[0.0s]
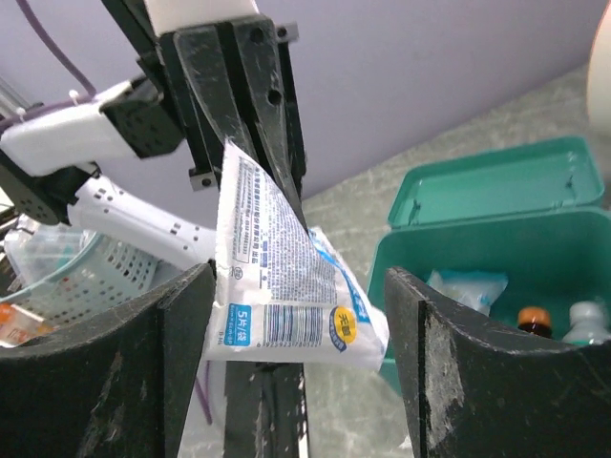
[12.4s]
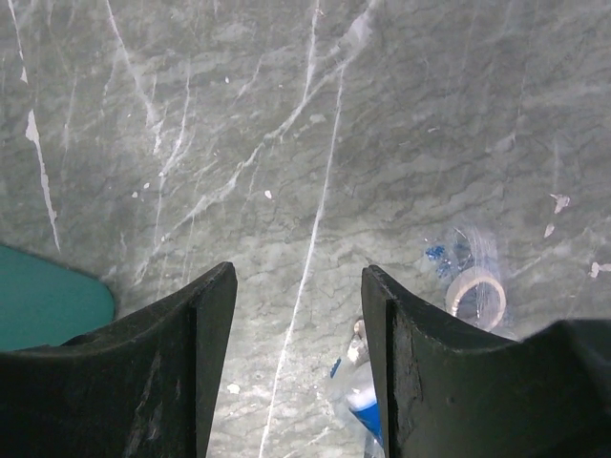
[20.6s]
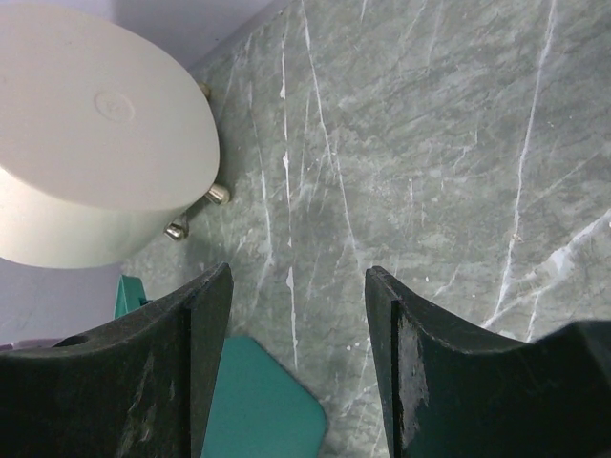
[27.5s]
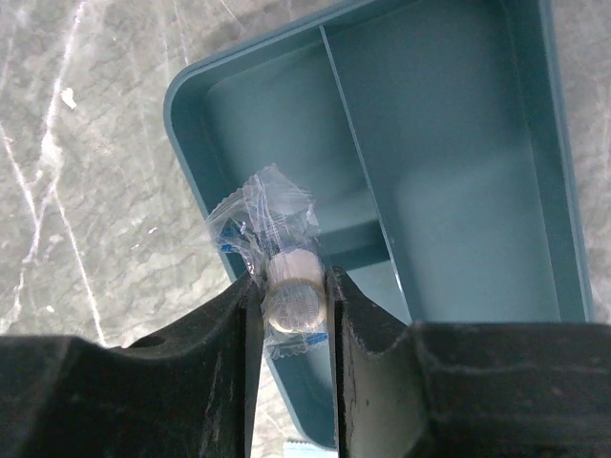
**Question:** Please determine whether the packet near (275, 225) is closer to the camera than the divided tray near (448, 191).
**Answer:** yes

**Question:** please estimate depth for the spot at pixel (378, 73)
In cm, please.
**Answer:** 16.9

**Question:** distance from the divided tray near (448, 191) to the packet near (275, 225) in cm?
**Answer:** 9.5

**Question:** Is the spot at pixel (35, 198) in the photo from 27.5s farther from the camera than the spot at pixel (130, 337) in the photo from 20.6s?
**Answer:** yes

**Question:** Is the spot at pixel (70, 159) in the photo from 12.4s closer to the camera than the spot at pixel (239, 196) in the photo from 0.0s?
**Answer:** no

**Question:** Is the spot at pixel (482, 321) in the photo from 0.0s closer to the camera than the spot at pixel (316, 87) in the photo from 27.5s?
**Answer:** yes

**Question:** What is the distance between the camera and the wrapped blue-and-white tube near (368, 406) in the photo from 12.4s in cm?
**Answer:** 19.6

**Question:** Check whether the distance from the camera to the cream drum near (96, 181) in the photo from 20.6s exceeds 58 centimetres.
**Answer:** no

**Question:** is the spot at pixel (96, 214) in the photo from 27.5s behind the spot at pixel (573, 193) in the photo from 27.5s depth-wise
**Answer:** yes

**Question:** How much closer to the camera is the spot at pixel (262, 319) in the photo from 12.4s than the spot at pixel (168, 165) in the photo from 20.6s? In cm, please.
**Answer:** 14.4

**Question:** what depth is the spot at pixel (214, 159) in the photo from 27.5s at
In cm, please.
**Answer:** 19.0

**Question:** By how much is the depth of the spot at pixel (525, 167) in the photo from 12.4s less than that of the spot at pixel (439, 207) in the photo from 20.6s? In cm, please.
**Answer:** 6.2

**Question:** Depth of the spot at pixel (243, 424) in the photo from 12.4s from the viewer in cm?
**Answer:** 24.9

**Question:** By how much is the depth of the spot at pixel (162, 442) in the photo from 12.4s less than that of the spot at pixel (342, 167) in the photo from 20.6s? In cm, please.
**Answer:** 25.1

